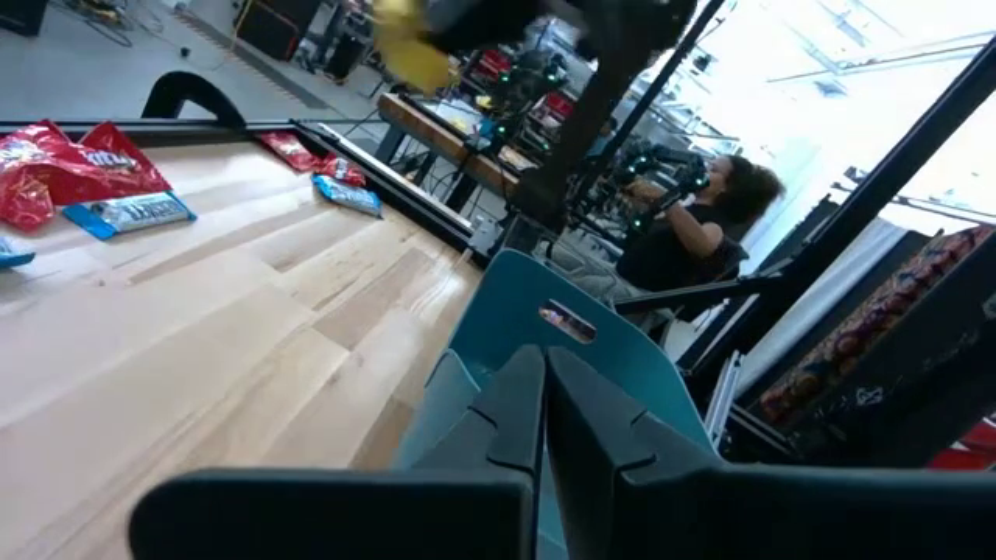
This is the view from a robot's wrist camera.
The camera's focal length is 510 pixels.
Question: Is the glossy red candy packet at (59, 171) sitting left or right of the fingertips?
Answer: Left.

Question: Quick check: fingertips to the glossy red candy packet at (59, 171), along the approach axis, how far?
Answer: About 24.7 centimeters.

